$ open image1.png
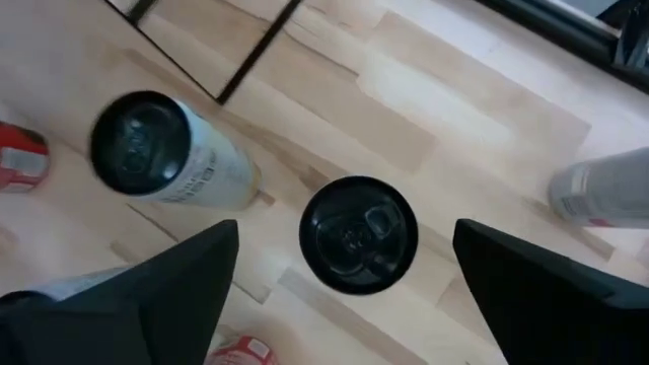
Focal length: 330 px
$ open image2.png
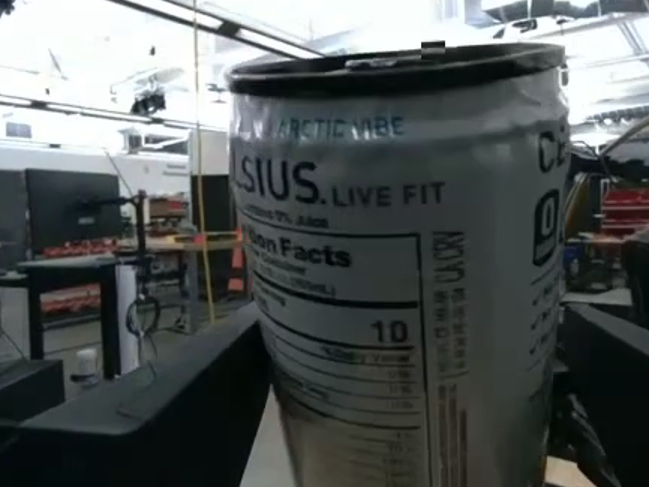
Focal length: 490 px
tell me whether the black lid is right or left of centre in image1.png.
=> left
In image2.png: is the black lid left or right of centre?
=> right
